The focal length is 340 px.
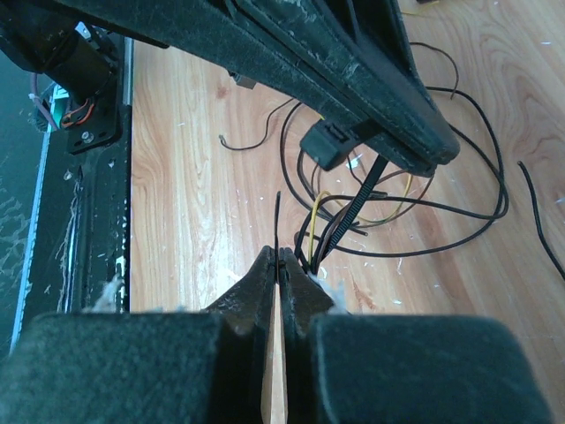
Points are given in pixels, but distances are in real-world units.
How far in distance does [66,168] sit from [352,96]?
42.0 cm

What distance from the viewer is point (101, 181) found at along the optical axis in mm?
383

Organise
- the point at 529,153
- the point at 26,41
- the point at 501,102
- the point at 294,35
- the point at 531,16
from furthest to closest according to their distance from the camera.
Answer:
the point at 26,41, the point at 531,16, the point at 501,102, the point at 529,153, the point at 294,35

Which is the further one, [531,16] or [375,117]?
[531,16]

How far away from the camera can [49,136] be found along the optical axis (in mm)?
438

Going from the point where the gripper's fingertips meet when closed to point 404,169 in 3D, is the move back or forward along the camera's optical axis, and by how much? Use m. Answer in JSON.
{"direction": "back", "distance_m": 0.057}

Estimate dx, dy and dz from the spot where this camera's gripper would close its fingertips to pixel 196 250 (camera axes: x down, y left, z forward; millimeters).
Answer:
(17, 69, 162)

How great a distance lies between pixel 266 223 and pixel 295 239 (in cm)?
3.2

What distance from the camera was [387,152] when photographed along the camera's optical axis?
0.091 meters

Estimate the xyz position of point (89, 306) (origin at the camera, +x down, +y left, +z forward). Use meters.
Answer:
(0.092, 0.181, 0.324)

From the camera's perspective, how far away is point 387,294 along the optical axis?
251mm

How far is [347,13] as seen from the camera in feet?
0.288

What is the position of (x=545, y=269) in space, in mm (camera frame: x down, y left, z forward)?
(40, -178, 228)

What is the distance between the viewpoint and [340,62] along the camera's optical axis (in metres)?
0.081

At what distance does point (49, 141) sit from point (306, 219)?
14.27 inches

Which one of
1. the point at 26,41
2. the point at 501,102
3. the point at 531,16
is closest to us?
the point at 501,102

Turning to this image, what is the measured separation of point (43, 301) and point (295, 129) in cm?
30.3

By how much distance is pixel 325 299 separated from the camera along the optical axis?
0.293ft

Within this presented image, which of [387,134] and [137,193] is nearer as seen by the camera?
[387,134]

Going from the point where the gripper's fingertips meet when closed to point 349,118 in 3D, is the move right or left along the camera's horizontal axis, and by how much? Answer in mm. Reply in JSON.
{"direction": "right", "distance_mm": 24}

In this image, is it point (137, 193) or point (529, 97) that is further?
point (137, 193)

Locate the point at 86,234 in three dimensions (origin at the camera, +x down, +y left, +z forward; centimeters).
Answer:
(2.6, 20.3, 35.9)

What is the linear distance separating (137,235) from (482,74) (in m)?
0.349

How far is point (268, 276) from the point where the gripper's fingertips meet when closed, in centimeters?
4.2

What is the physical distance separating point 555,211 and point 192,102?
0.348 m

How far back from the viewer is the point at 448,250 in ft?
0.820

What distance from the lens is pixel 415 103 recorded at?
0.285 feet
